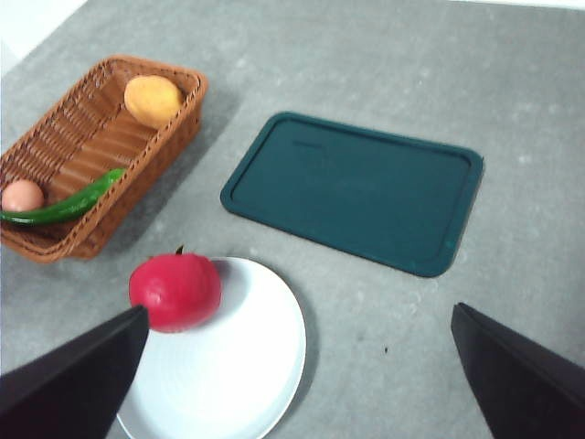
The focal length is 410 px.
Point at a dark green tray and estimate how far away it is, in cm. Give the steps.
Position in the image: (356, 191)
Endpoints: (248, 148), (467, 220)
Size in the image = √((467 - 248)² + (220 - 148)²) = 231 px
True size ≈ 26.8 cm
Depth = focal length · true size / size in the image = 410 · 26.8 / 231 = 47.6 cm
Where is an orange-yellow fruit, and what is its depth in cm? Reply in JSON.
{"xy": [153, 100], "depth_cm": 50.6}
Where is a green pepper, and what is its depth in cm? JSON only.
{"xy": [64, 206], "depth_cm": 47.3}
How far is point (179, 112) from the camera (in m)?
0.492
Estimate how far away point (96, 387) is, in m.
0.097
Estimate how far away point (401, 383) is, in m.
0.350
